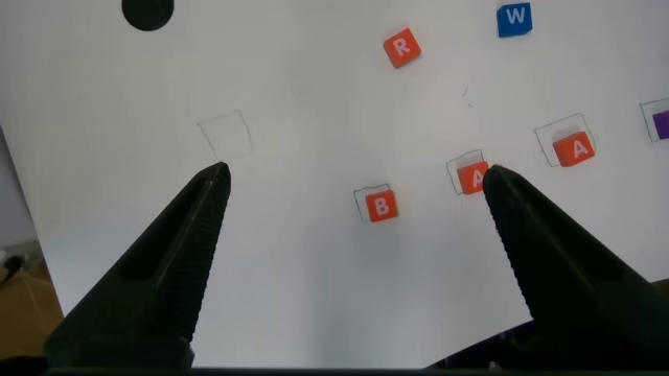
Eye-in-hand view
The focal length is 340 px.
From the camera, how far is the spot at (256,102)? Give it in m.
0.377
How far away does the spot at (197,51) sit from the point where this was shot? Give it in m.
0.376
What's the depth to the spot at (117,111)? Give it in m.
0.378
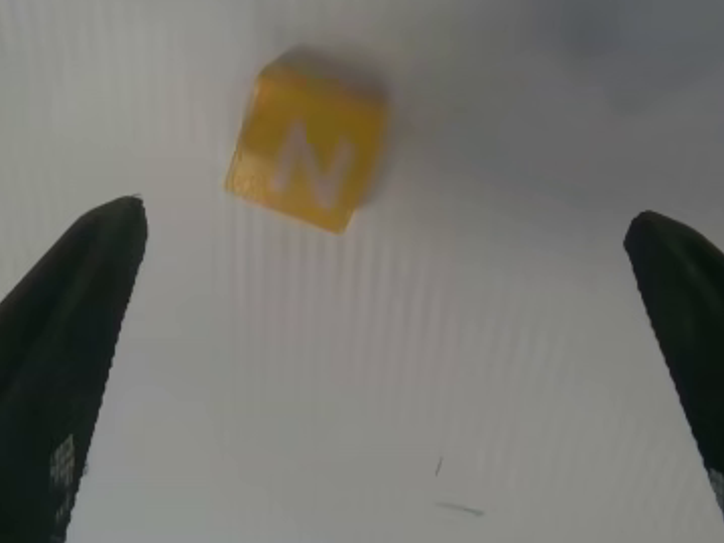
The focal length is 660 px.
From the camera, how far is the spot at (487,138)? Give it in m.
0.152
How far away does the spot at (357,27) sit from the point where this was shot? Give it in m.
0.144
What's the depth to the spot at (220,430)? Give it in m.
0.206
